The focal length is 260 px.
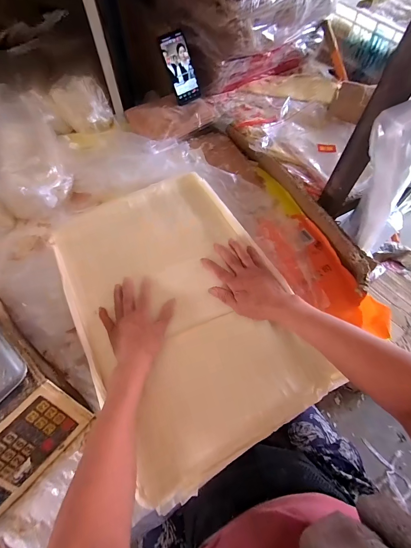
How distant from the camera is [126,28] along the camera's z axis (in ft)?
2.58

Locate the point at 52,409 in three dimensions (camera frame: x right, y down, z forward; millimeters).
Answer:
(-225, 200, 380)

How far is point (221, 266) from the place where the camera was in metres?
0.48

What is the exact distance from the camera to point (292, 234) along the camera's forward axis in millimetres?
576

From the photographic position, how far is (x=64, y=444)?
38.8 cm

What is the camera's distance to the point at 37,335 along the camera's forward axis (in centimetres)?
46.4

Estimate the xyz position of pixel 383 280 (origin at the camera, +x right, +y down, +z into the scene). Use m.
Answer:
(0.623, 0.022, 0.935)

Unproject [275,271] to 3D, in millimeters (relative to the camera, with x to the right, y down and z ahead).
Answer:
(124, -4, 468)

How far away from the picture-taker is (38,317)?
473mm

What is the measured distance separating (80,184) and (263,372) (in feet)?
1.89

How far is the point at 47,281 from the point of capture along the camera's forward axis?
50.4cm

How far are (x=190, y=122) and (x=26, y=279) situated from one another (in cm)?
56.9

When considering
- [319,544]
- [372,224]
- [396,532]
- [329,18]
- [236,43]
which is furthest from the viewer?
[329,18]

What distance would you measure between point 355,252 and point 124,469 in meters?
0.47

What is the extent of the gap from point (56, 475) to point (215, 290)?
1.212 ft

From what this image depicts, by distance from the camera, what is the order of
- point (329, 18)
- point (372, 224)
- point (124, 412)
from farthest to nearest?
point (329, 18) → point (372, 224) → point (124, 412)

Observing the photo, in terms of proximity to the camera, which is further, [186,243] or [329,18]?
[329,18]

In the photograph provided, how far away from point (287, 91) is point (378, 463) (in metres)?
1.16

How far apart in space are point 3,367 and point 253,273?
1.315 ft

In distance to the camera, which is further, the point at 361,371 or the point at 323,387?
the point at 323,387

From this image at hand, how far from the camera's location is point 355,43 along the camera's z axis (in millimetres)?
887

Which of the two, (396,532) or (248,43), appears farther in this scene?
(248,43)

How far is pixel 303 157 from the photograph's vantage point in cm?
61.7
